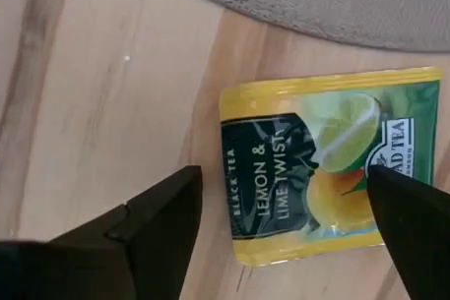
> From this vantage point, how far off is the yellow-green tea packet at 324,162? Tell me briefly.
Approximately 0.101 m.
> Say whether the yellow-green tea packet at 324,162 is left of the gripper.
No.
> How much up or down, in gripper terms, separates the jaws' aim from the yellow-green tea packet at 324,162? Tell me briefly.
0.010 m up.
